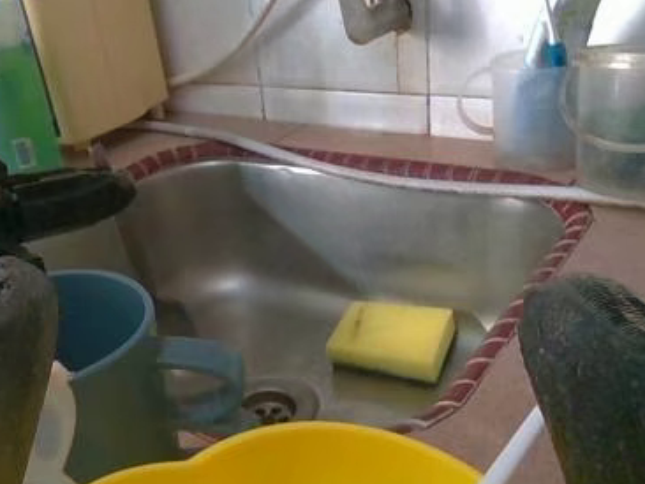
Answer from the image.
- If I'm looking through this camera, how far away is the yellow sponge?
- 591 mm
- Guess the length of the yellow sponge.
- 94 mm
